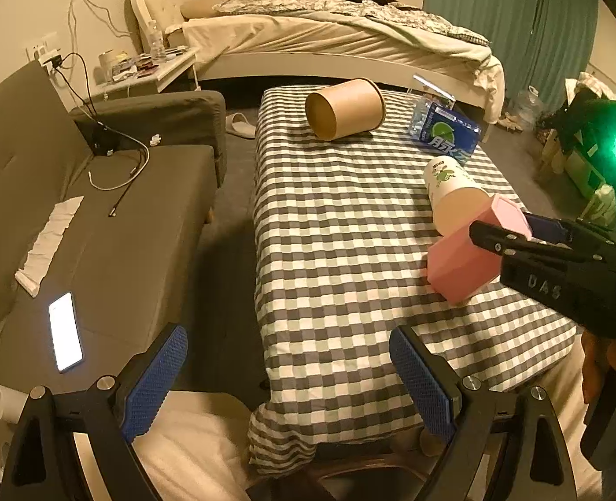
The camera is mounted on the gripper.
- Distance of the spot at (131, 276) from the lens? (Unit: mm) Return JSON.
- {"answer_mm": 445}
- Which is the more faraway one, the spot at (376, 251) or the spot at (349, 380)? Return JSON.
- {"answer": "spot at (376, 251)"}
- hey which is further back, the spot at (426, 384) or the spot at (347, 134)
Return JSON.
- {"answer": "spot at (347, 134)"}
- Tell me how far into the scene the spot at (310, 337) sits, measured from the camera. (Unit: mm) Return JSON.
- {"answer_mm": 205}
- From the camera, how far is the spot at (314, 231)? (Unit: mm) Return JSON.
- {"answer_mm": 269}
